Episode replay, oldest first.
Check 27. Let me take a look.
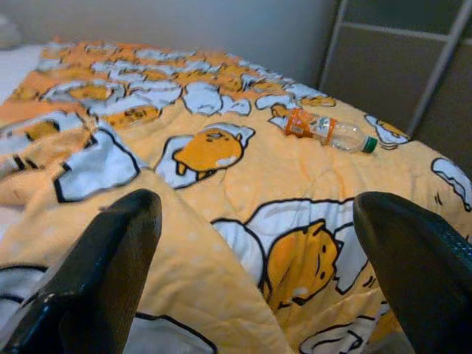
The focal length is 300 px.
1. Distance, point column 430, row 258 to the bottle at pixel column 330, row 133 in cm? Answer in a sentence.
As the crow flies, point column 430, row 258 to the bottle at pixel column 330, row 133 is 55.8 cm.
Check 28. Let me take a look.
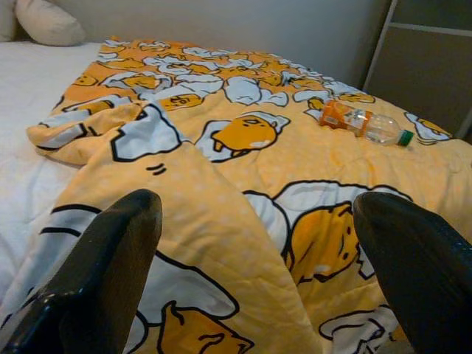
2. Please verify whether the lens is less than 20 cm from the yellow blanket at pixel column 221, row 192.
No.
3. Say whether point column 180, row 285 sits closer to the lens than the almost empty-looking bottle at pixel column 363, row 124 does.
Yes.
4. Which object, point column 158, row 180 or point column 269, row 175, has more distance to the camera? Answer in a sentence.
When point column 158, row 180 and point column 269, row 175 are compared by camera distance, the farther is point column 269, row 175.
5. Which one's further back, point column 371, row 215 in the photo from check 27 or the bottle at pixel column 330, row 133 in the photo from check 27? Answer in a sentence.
Given point column 371, row 215 in the photo from check 27 and the bottle at pixel column 330, row 133 in the photo from check 27, the farther one from the lens is the bottle at pixel column 330, row 133 in the photo from check 27.
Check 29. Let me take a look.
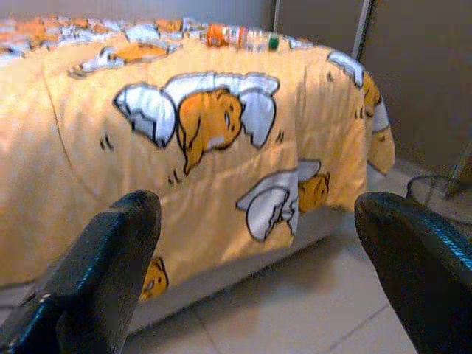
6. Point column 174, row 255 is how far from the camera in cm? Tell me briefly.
The scene depth at point column 174, row 255 is 61.2 cm.
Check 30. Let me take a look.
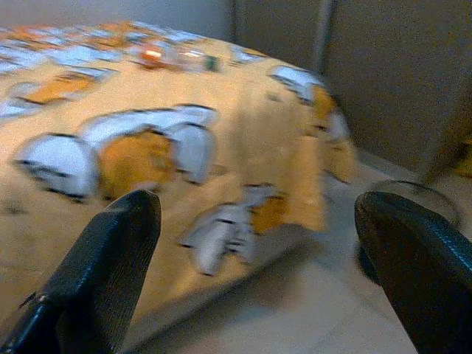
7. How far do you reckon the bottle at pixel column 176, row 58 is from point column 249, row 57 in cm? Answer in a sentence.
The direct distance between the bottle at pixel column 176, row 58 and point column 249, row 57 works out to 20.0 cm.
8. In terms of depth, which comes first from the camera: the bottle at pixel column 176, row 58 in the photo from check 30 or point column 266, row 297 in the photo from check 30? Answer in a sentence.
Between the bottle at pixel column 176, row 58 in the photo from check 30 and point column 266, row 297 in the photo from check 30, the one that comes first in depth is the bottle at pixel column 176, row 58 in the photo from check 30.
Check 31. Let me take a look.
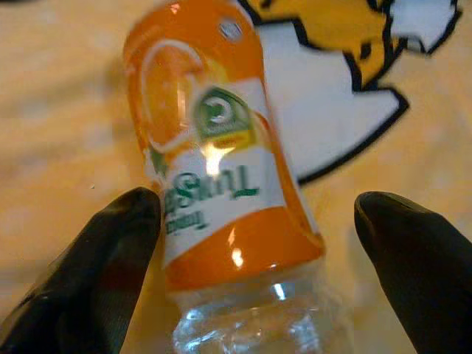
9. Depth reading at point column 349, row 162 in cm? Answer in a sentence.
Point column 349, row 162 appears at a camera distance of 14.3 cm.
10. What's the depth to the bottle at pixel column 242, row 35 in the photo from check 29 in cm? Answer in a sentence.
The distance from the camera to the bottle at pixel column 242, row 35 in the photo from check 29 is 73.0 cm.
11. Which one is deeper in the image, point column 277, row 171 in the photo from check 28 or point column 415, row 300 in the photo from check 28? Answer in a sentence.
Out of point column 415, row 300 in the photo from check 28 and point column 277, row 171 in the photo from check 28, the one further from the camera is point column 277, row 171 in the photo from check 28.
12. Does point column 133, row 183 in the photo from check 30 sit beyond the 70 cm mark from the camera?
No.
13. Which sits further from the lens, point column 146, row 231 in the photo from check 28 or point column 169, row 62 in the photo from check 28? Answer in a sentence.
Of point column 169, row 62 in the photo from check 28 and point column 146, row 231 in the photo from check 28, the more distant from the viewpoint is point column 169, row 62 in the photo from check 28.
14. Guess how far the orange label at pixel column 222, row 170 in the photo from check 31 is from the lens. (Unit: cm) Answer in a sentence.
The estimated depth of the orange label at pixel column 222, row 170 in the photo from check 31 from the camera is 9.2 cm.
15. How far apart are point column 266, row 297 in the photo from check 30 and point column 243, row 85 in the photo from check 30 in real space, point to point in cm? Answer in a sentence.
Between point column 266, row 297 in the photo from check 30 and point column 243, row 85 in the photo from check 30, the distance is 61.5 cm.
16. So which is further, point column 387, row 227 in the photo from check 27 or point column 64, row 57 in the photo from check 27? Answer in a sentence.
Of point column 387, row 227 in the photo from check 27 and point column 64, row 57 in the photo from check 27, the camera is farther from point column 64, row 57 in the photo from check 27.
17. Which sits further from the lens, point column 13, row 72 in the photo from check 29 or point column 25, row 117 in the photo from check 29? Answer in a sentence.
Between point column 13, row 72 in the photo from check 29 and point column 25, row 117 in the photo from check 29, the one that lies farther from the camera is point column 13, row 72 in the photo from check 29.
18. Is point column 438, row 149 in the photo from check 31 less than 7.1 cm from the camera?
No.
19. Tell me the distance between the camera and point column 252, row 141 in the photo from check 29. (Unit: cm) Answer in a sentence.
From where the picture was taken, point column 252, row 141 in the photo from check 29 is about 61.2 cm away.
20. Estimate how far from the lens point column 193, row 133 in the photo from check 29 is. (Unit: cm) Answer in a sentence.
The z-distance from the camera to point column 193, row 133 in the photo from check 29 is 54.3 cm.
